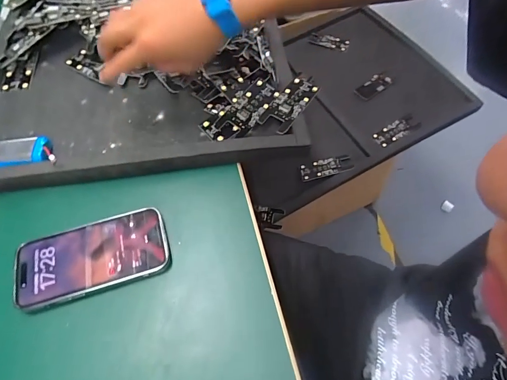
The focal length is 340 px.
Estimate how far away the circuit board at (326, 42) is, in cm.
84.5
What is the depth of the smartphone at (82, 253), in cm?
35.0
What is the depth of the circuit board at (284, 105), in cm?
44.1
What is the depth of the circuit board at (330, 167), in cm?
66.8
